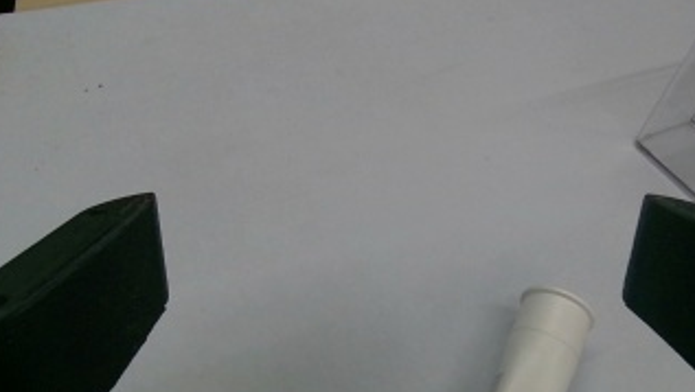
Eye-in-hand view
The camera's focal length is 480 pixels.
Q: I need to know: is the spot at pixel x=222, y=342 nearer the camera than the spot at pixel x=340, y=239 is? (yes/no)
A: yes
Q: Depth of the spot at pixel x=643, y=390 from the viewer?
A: 167 mm
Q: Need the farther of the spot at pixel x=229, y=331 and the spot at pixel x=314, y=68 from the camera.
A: the spot at pixel x=314, y=68
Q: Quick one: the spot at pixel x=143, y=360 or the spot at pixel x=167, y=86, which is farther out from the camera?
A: the spot at pixel x=167, y=86
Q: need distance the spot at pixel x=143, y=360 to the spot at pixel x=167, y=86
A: 164 mm
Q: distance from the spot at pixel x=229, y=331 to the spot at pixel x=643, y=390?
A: 156 mm
